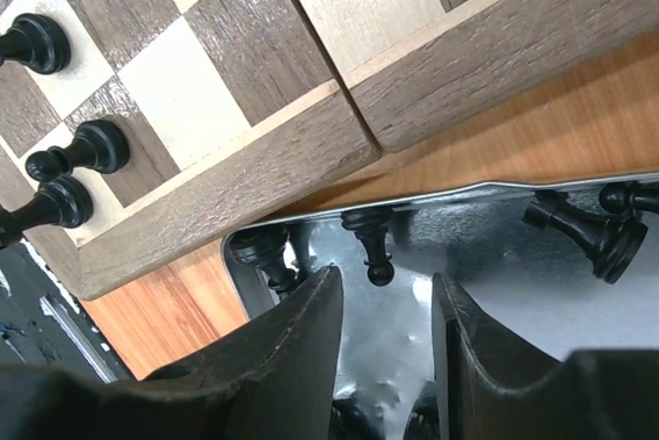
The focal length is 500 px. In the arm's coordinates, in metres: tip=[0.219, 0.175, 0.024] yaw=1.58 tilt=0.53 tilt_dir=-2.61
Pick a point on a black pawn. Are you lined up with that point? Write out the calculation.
Black pawn: at (31, 44)
Going straight down, the gripper lands at: (384, 281)
Gap right in the image ≈ -0.089 m
Gap up in the image ≈ 0.068 m
Image right, in the arm's axes = (cos(yaw), sin(yaw)) = (cos(1.58), sin(1.58)) = (-0.009, 1.000)
Image up, in the arm's axes = (-sin(yaw), cos(yaw)) = (-1.000, -0.009)
Move = gap right × image right + gap up × image up = -0.089 × (-0.009, 1.000) + 0.068 × (-1.000, -0.009) = (-0.067, -0.090) m
Target = tip + move = (0.219, 0.175) + (-0.067, -0.090) = (0.152, 0.085) m
Distance to move = √((-0.067)² + (-0.090)²) = 0.112 m
Lined up (within 0.02 m)? 0.112 ≥ 0.02, so no
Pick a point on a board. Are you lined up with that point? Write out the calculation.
Board: at (198, 67)
Going straight down, the gripper lands at: (384, 281)
Gap right in the image ≈ -0.043 m
Gap up in the image ≈ 0.062 m
Image right, in the arm's axes = (cos(yaw), sin(yaw)) = (cos(1.58), sin(1.58)) = (-0.009, 1.000)
Image up, in the arm's axes = (-sin(yaw), cos(yaw)) = (-1.000, -0.009)
Move = gap right × image right + gap up × image up = -0.043 × (-0.009, 1.000) + 0.062 × (-1.000, -0.009) = (-0.062, -0.044) m
Target = tip + move = (0.219, 0.175) + (-0.062, -0.044) = (0.157, 0.131) m
Distance to move = √((-0.062)² + (-0.044)²) = 0.076 m
Lined up (within 0.02 m)? 0.076 ≥ 0.02, so no
